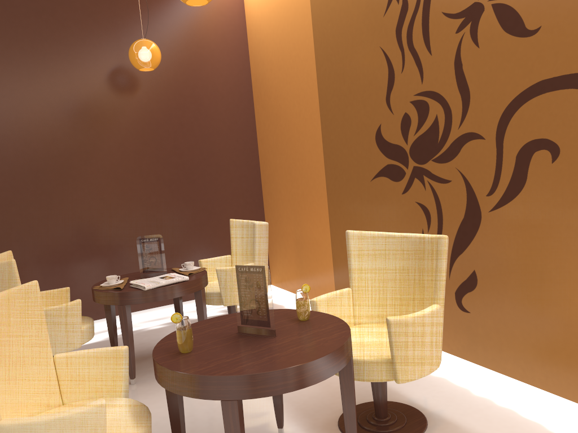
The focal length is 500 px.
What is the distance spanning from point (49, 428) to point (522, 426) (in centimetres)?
220

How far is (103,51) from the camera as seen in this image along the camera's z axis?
5.07 m

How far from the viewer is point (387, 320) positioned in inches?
91.4

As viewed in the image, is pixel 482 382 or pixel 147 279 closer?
pixel 482 382

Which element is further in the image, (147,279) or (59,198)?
(59,198)

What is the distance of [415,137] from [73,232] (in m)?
3.45

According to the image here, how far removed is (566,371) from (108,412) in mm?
2222

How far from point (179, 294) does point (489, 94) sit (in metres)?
2.41

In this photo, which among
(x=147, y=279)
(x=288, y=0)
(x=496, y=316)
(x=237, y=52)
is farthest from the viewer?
(x=237, y=52)

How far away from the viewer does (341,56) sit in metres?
4.08

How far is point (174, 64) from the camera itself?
5415 millimetres

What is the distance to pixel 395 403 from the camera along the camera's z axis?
289cm

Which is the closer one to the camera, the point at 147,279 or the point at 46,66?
the point at 147,279

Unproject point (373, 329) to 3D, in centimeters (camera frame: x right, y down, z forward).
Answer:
(48, 64, 284)

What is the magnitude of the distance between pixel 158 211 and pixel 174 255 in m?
0.51

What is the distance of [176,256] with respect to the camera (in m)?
5.48

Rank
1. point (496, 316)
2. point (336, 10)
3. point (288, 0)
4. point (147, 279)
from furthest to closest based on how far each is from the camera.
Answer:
point (288, 0), point (336, 10), point (147, 279), point (496, 316)

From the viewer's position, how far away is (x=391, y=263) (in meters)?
2.93

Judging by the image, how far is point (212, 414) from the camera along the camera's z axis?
118 inches

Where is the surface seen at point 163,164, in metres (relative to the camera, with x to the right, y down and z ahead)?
(-1.35, -0.56, 5.39)

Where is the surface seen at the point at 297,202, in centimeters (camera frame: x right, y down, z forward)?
(9, -15, 511)

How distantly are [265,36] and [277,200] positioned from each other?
177 cm

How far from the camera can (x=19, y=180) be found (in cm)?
469
